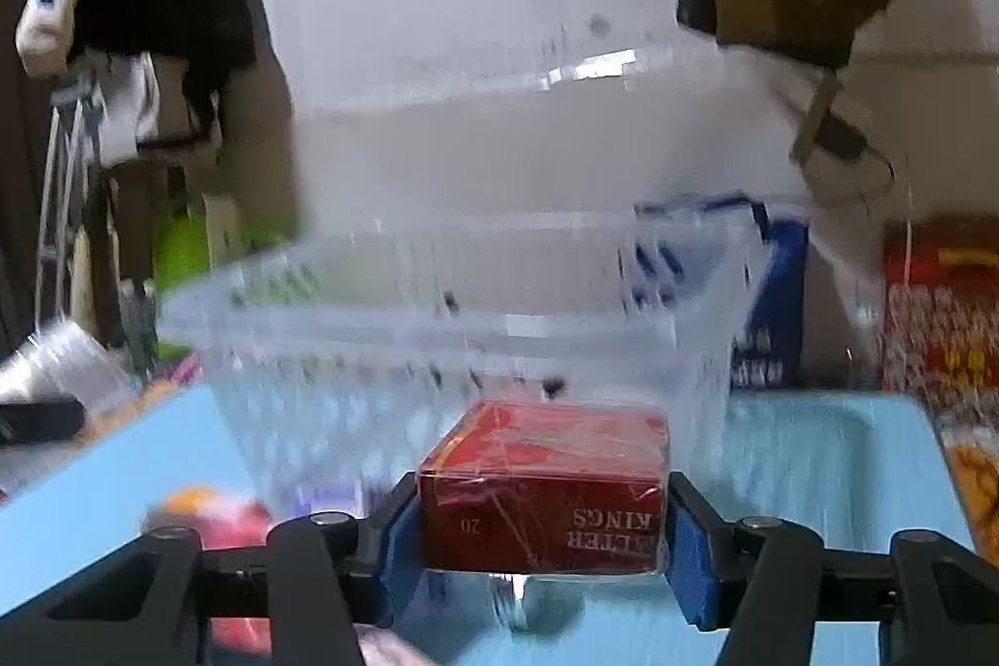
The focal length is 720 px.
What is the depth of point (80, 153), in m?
1.475
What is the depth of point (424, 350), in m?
0.254
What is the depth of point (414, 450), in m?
0.292
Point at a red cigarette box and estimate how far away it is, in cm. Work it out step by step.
Pixel: (544, 495)
Endpoints: (417, 485), (662, 492)
Span in pixels = √((662 - 417)² + (492 - 485)²) = 245 px
Actual span ≈ 4.2 cm
Distance = focal length × actual span / span in pixels = 720 × 4.2 / 245 = 12.3 cm
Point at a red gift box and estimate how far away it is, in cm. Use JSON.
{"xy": [969, 321], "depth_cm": 89.8}
